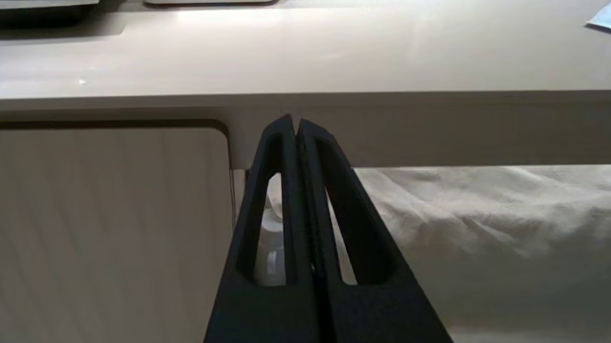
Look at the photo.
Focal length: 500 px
Operator: Is the separation between the surface at column 72, row 208 and the camera under 45 inches?
Robot: Yes.
Operator: Could you figure out which of the surface at column 220, row 29 and the surface at column 546, row 280 is farther away?
Robot: The surface at column 546, row 280.
Operator: Could you work out the distance between the surface at column 72, row 208 and the surface at column 59, row 35, in inches? Round it. Spell it out.
Robot: Eight inches.
Operator: What distance separates the surface at column 555, row 31 from the camera, in inches? Round it. Spell it out.
Robot: Twenty-four inches.
Operator: Please compute the straight-line distance between the surface at column 567, row 8 and the surface at column 220, row 29. Answer in inches. Round it. Spell it out.
Robot: Eighteen inches.
Operator: Tell me how far into the scene the surface at column 500, row 227 sits, measured from the camera. Answer in inches. Round it. Spell it out.
Robot: Thirty-three inches.
Operator: depth from camera for the surface at column 567, row 8
Answer in inches. Round it. Spell it out.
Robot: Twenty-six inches.
